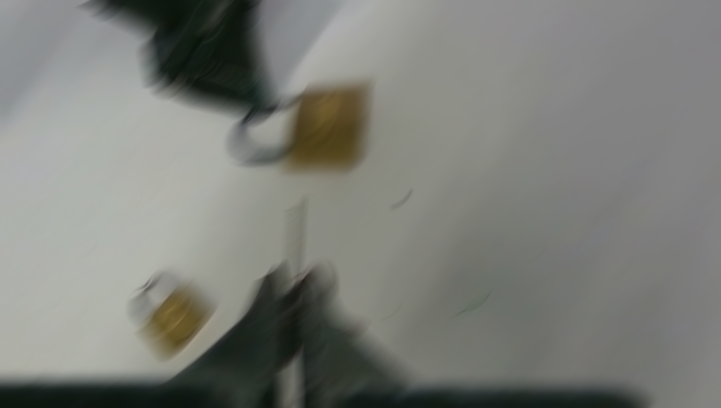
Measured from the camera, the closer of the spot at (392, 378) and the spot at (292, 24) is the spot at (392, 378).
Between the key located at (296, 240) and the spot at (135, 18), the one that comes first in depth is the spot at (135, 18).
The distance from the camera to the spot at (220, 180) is 40.7 cm.
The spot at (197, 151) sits 42.3 cm from the camera.
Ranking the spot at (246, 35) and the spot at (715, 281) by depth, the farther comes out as the spot at (246, 35).
